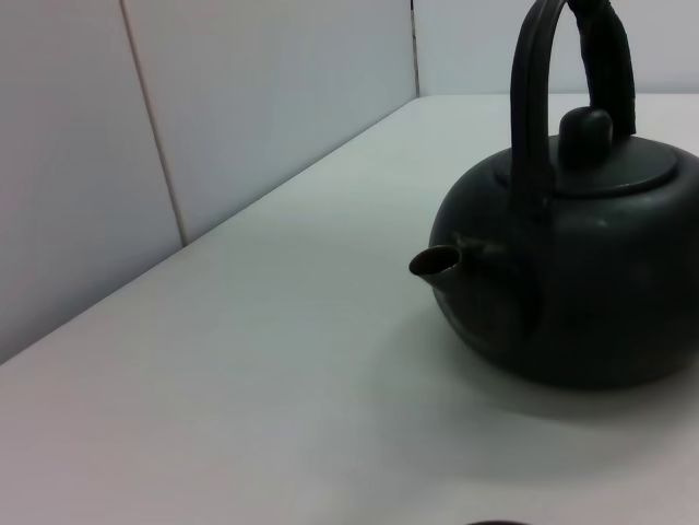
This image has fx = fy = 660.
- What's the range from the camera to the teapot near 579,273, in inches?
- around 10 inches
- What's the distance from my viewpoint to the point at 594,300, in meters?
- around 0.25 meters
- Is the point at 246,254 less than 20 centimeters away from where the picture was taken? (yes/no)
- no
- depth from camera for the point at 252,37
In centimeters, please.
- around 51 centimeters
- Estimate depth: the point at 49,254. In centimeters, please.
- around 39 centimeters
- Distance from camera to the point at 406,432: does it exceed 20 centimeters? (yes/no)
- yes
